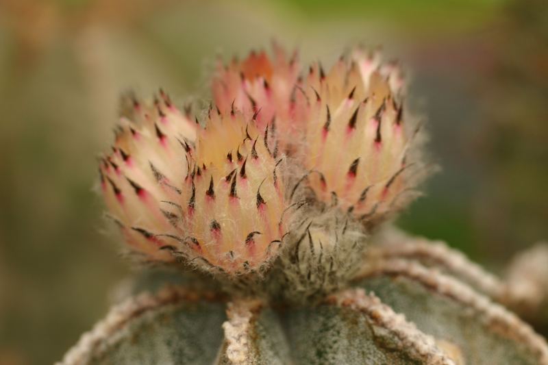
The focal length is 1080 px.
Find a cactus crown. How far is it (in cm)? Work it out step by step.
Pixel: (266, 168)
Endpoints: (107, 204), (417, 130)
Size in pixels = √((417 − 107)² + (204 − 130)²) = 319 px
Real size ≈ 4.5 cm
Depth = focal length × real size / size in pixels = 1080 × 4.5 / 319 = 15.2 cm
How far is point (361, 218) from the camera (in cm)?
15.7
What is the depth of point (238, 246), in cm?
14.4
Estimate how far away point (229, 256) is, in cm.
14.4
